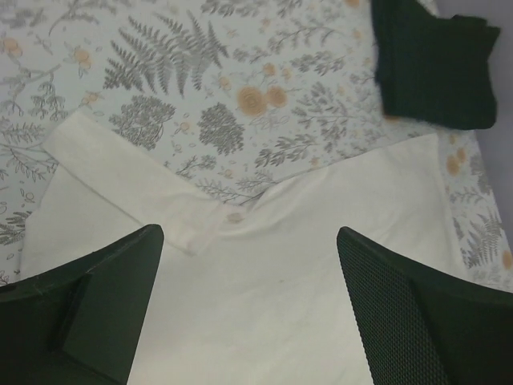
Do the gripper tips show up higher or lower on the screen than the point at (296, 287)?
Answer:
higher
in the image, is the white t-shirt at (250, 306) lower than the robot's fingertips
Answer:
yes
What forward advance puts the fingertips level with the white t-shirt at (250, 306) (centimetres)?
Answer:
approx. 5.1 cm
